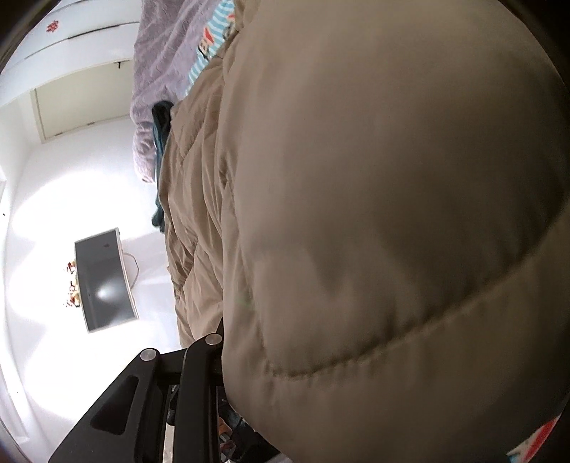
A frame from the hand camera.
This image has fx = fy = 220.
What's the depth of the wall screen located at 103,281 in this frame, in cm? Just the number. 119.1
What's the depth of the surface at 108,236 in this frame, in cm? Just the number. 133.1
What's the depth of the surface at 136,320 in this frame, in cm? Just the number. 123.6
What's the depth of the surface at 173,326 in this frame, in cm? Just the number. 136.0
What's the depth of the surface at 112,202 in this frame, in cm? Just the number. 150.7
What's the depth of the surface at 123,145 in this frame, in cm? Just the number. 178.3
